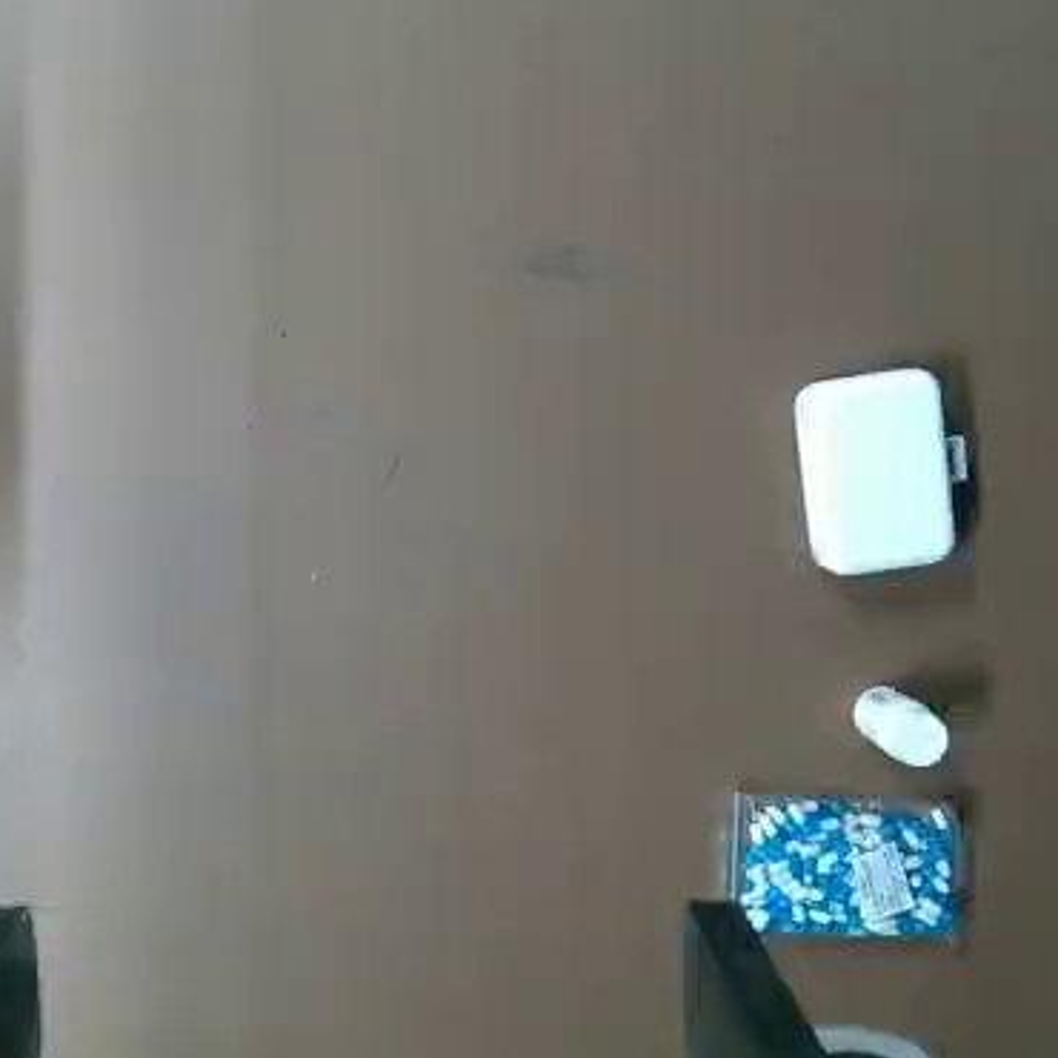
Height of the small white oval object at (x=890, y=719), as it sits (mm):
53
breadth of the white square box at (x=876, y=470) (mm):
79
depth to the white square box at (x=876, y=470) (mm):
605
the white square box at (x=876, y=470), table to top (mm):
32
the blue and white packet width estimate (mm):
83
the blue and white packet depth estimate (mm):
648
